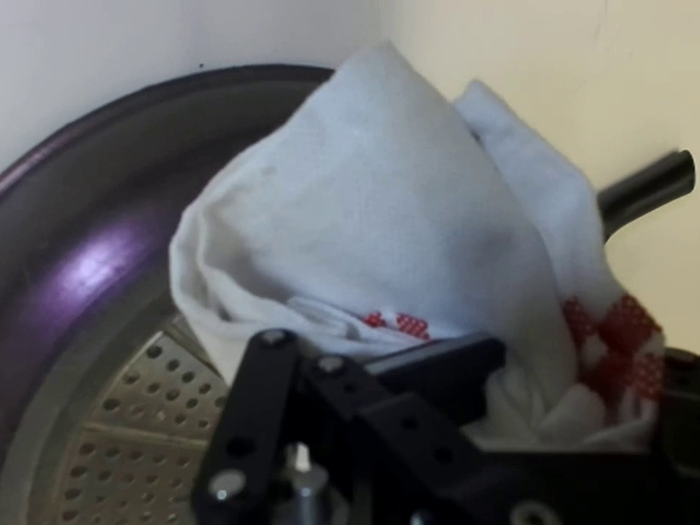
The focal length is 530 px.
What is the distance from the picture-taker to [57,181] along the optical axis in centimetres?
17.3

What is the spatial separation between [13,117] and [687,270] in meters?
0.476

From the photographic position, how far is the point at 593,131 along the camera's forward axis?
319 mm

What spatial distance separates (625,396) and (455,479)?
0.059 metres

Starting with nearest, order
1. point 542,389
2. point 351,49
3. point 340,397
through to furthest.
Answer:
point 340,397
point 542,389
point 351,49

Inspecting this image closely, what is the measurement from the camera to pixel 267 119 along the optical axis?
7.72 inches

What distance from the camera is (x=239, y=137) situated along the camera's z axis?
0.630 ft

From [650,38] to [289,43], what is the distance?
0.789 feet

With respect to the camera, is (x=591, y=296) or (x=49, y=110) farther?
(x=49, y=110)

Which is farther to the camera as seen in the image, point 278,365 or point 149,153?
point 149,153

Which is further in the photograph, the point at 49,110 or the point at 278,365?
the point at 49,110

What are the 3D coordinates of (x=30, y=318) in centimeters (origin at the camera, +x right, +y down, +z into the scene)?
(-10.0, 1.8, 17.6)

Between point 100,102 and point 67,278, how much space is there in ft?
0.201

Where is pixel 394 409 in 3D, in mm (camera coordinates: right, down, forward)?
(8, 26, 95)

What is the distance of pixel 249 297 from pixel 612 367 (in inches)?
3.61

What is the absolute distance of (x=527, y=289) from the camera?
0.134 m

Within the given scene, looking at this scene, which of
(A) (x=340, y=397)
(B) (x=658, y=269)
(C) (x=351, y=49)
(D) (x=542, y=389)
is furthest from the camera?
(B) (x=658, y=269)

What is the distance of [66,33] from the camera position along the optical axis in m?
0.182

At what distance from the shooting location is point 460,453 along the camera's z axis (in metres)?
0.084

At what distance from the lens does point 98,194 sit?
0.581ft

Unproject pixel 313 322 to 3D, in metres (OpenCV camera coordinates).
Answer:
(-0.009, 0.016, 0.140)

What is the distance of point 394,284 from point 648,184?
290 mm

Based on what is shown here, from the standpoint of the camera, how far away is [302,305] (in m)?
0.145
